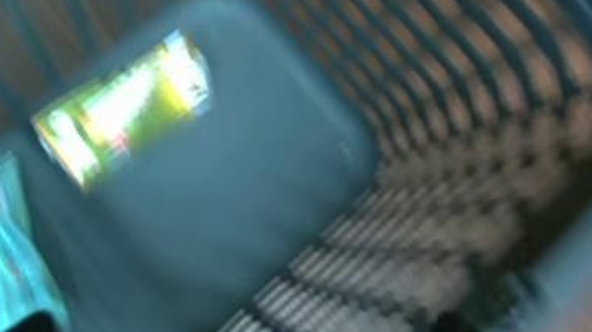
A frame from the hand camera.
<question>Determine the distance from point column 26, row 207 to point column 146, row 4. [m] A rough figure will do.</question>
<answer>0.18 m</answer>
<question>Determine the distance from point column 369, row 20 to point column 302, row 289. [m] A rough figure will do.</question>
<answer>0.19 m</answer>
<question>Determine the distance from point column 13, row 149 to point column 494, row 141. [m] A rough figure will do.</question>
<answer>0.34 m</answer>
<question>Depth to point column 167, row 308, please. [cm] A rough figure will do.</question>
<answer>40 cm</answer>
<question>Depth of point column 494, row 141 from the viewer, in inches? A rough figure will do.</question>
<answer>13 in</answer>
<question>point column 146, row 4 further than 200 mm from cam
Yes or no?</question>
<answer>Yes</answer>
